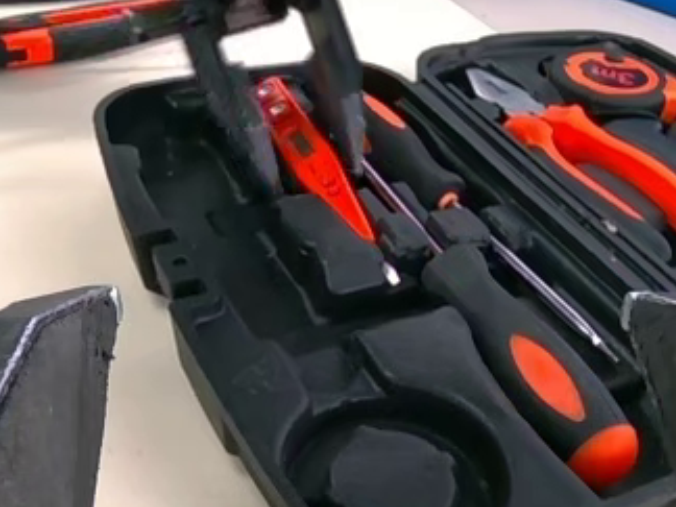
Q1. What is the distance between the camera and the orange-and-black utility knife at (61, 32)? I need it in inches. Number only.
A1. 16.4

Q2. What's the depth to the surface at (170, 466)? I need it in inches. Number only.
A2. 8.9

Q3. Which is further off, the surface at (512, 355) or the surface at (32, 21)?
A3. surface at (32, 21)

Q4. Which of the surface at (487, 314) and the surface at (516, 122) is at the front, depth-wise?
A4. surface at (487, 314)

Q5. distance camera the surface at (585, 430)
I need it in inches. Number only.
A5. 8.7

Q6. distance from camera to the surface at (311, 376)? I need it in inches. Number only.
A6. 9.4

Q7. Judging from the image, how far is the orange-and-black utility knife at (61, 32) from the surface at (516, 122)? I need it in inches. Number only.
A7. 9.2

